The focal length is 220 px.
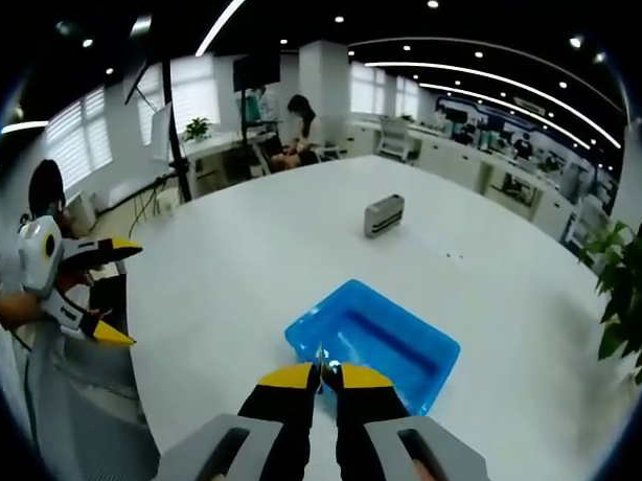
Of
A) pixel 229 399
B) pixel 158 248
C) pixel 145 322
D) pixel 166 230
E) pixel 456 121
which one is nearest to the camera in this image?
pixel 229 399

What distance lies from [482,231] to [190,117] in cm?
405.8

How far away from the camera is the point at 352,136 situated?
3001 mm

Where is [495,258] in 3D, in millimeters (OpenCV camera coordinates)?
(410, 35, 403)

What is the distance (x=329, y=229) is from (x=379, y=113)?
5.576 meters

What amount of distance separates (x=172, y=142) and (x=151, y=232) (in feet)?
1.353

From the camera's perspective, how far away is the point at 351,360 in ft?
0.789

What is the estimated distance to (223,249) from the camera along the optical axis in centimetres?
42.6

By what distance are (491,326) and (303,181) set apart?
0.682m

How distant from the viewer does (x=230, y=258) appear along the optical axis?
40.3 cm

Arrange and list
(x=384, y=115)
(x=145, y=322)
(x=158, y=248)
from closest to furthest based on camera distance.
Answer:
(x=145, y=322)
(x=158, y=248)
(x=384, y=115)

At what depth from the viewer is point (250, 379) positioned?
21.7cm

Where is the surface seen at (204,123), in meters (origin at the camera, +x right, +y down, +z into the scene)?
(-1.511, -1.550, 2.314)

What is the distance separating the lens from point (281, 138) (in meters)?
2.311

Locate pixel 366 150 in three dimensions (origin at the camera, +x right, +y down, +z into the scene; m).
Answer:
(0.632, -1.282, 2.895)

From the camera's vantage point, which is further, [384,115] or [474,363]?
[384,115]

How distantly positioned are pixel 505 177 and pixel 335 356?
4574mm

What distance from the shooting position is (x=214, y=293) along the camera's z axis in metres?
0.329

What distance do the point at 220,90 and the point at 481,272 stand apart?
4223 millimetres

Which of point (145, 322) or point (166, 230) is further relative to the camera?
point (166, 230)

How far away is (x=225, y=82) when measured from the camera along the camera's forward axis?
2852 mm

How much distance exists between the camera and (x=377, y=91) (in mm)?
4458

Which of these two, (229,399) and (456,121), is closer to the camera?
(229,399)
